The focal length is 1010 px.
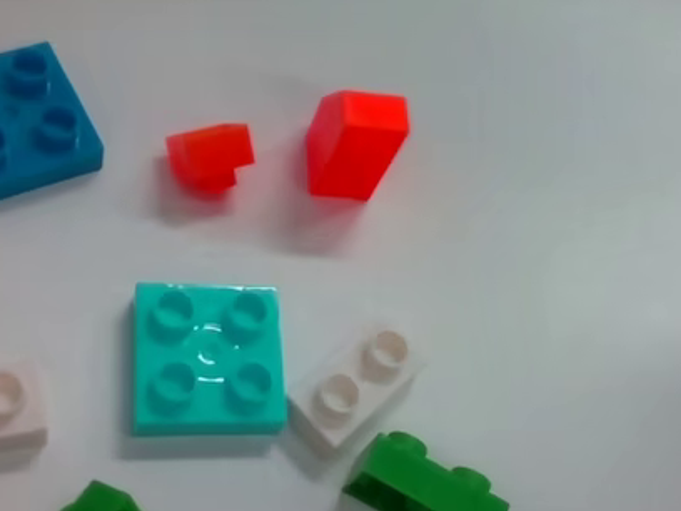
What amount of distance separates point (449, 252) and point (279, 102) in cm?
5.8

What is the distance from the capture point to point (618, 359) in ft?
0.829

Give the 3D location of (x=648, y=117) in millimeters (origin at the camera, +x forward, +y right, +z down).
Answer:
(292, 88, -40)

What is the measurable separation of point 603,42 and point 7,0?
16.7cm

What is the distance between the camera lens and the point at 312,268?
24.0 centimetres

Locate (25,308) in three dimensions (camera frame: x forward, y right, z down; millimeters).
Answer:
(217, -67, 11)

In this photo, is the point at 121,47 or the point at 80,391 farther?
the point at 121,47

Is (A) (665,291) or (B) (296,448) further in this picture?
(A) (665,291)

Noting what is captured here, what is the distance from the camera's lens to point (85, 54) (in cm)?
25.0

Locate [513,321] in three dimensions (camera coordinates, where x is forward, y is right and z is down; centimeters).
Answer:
(24.9, 4.2, 1.6)

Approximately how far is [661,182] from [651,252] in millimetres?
24

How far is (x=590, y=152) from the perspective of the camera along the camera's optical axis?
0.920 feet

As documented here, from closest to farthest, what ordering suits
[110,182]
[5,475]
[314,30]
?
[5,475] → [110,182] → [314,30]

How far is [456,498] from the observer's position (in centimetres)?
20.9

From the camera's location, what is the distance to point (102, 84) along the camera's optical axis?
0.812 feet

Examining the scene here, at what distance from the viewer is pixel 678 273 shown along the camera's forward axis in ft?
0.886

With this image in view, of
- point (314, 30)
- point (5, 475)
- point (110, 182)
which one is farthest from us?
point (314, 30)

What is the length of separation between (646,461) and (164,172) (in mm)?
133

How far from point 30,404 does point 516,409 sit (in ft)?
0.358

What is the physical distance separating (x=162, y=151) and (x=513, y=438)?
0.107 meters

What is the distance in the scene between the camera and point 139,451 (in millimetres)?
210

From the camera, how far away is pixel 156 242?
0.232 m
